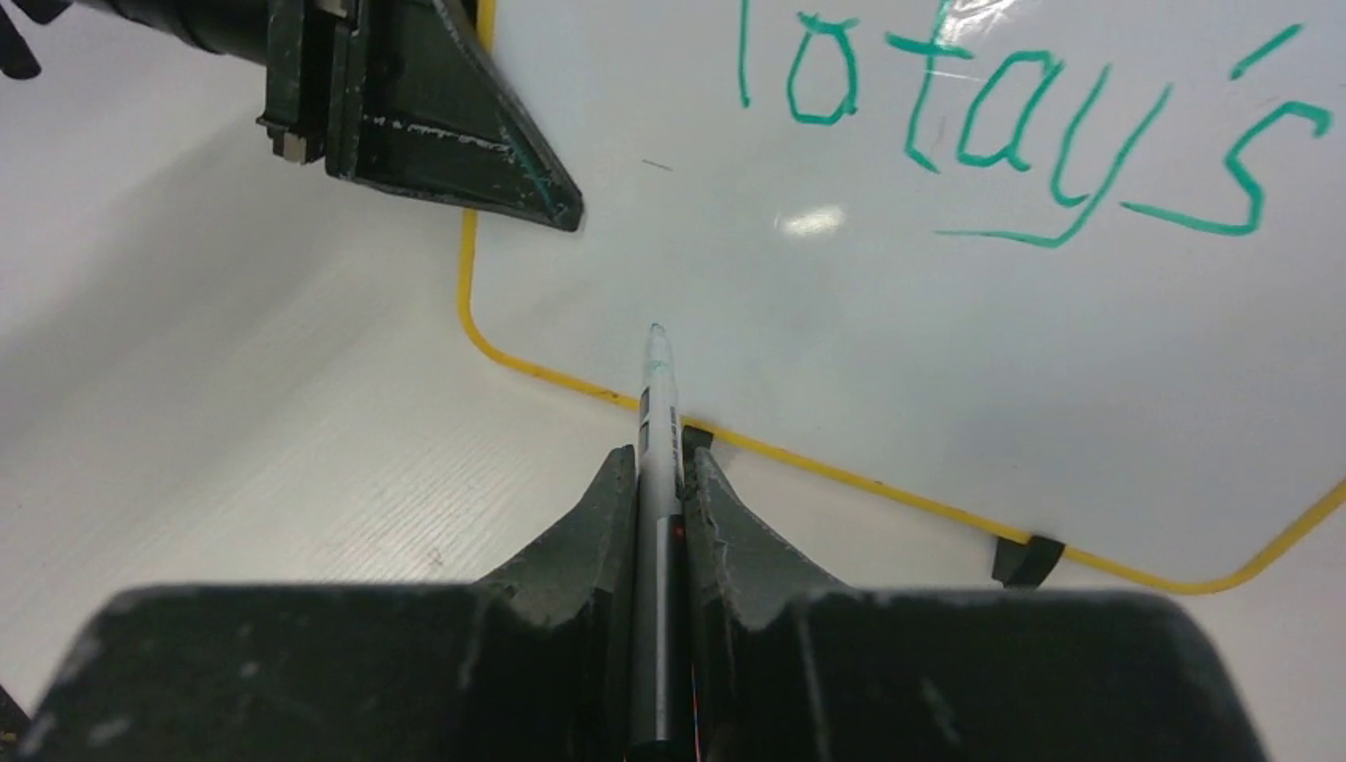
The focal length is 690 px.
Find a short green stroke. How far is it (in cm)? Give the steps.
Position in the image: (848, 103)
Edges: (790, 67), (855, 72)
Span in the image = √((855 - 790)² + (72 - 67)²) = 65 px
Real span ≈ 2.0 cm
Depth = focal length × real span / span in the image = 690 × 2.0 / 65 = 21.2 cm
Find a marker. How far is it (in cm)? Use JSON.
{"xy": [661, 627], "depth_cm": 9.5}
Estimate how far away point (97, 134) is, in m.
0.341
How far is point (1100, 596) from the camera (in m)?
0.033
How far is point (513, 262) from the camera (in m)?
0.281
